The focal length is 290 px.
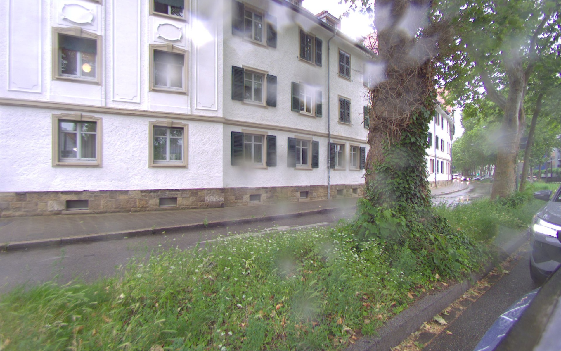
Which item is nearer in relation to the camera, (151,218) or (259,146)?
(151,218)

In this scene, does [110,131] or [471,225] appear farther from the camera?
[110,131]

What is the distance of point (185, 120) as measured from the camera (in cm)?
1222

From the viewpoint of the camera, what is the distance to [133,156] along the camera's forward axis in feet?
37.4

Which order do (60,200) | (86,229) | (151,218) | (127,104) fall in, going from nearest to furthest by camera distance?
(86,229) < (151,218) < (60,200) < (127,104)

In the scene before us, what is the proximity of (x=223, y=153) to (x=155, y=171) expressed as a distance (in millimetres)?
3000

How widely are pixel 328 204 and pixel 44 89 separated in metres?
12.4

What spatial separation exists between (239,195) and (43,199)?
7.23 m

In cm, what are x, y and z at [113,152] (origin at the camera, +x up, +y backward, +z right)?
(71, -1111, -627)

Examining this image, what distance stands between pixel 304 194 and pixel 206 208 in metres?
6.27

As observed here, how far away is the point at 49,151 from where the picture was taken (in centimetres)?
1030

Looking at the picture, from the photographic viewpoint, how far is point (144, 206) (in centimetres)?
1144

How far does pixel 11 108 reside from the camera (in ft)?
32.3

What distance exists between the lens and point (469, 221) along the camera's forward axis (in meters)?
6.31

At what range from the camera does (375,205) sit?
4757mm

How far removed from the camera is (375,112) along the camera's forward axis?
4.93 metres

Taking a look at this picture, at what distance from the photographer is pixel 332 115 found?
1805 cm

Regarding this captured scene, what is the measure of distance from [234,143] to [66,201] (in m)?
6.76

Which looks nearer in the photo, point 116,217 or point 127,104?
point 116,217

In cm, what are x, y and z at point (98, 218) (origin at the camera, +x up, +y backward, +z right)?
(-149, -965, -591)

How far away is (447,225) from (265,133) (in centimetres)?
950

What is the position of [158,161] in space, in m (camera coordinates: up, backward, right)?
(0.42, -11.94, -4.85)

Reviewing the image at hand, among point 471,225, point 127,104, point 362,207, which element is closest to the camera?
point 362,207
